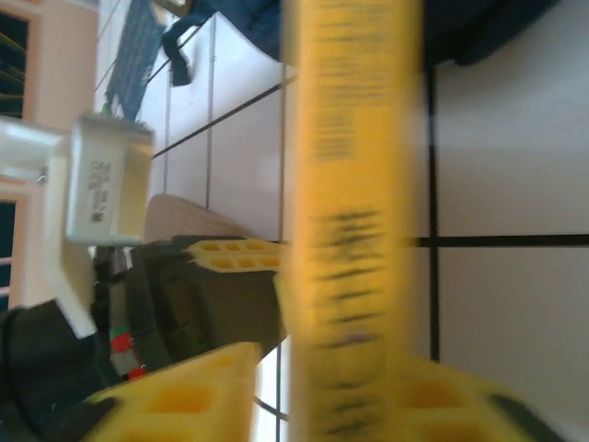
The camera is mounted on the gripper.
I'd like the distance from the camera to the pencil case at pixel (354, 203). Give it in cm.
Roughly 5 cm
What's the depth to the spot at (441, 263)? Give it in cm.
Roughly 14 cm
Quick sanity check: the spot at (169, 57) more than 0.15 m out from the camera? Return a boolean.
True
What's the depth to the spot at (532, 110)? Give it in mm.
Roughly 117 mm
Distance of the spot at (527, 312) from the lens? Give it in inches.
Roughly 5 in
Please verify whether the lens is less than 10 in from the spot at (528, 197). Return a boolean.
True
